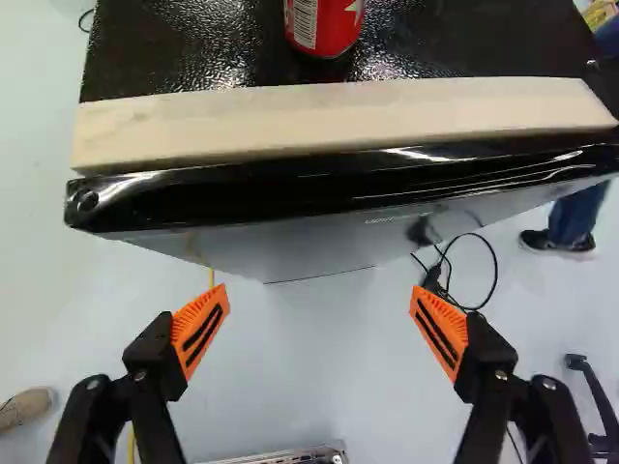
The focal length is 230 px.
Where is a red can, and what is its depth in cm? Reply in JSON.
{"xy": [324, 21], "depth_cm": 14.9}
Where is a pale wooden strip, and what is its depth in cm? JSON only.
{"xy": [319, 118], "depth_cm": 16.4}
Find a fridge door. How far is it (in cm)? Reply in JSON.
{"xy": [338, 188], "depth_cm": 17.1}
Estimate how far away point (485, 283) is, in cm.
100.4
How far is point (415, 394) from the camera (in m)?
0.87
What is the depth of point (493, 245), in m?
1.05
